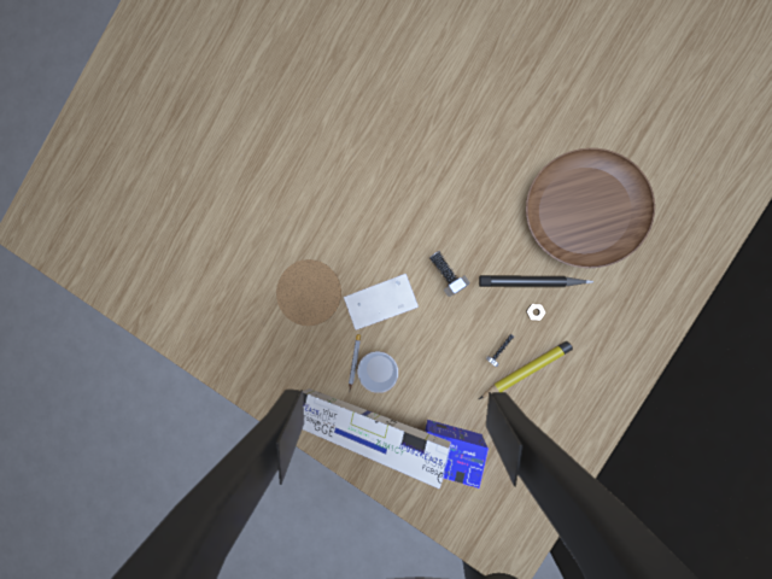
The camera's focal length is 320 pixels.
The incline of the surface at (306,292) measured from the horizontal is 0°.
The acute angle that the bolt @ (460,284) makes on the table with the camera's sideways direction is 56°.
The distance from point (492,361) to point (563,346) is 96mm.
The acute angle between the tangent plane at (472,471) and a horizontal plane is 0°.
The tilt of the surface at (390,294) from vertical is 90°.
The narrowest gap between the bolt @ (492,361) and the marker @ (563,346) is 18mm.
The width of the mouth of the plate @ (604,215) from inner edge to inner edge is 158mm.
